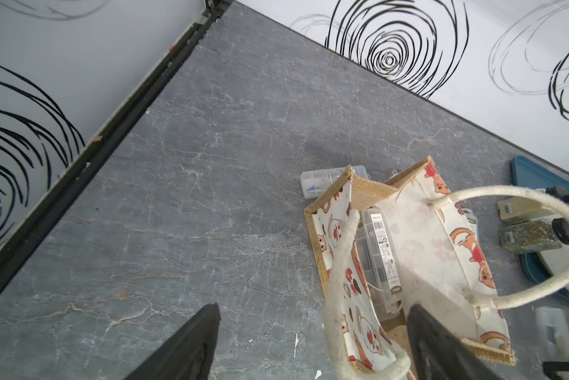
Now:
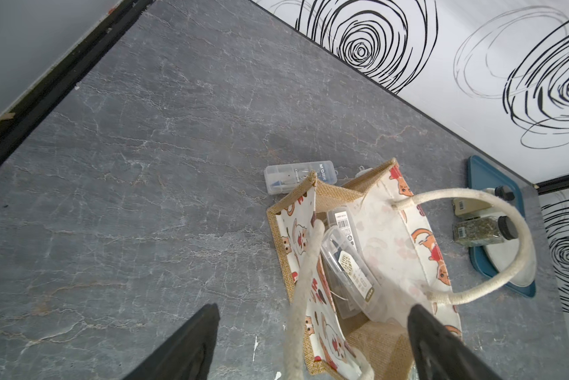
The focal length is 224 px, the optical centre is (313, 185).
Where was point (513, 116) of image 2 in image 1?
[563, 111]
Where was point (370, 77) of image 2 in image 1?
[399, 84]
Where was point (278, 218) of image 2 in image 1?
[314, 217]
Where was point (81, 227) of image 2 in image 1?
[150, 227]
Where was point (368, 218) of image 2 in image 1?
[403, 219]
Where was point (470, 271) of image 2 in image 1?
[522, 281]
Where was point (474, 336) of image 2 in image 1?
[532, 354]
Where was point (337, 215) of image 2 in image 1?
[373, 216]
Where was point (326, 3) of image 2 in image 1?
[353, 20]
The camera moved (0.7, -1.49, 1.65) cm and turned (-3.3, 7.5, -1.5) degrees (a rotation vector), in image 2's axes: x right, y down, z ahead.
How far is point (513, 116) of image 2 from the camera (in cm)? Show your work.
In image 1: (563, 111)
Lens distortion: small
Corrected for the turn = (563, 111) rotated by (3.3, -7.5, 1.5) degrees = (511, 112)
Disparity in y = 112 - 116 = -4 px, too small to triangulate
Estimated depth: about 58.8 cm
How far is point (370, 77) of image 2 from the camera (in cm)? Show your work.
In image 1: (399, 84)
Lens distortion: small, but non-square pixels can throw off triangulation
Estimated depth: about 58.5 cm
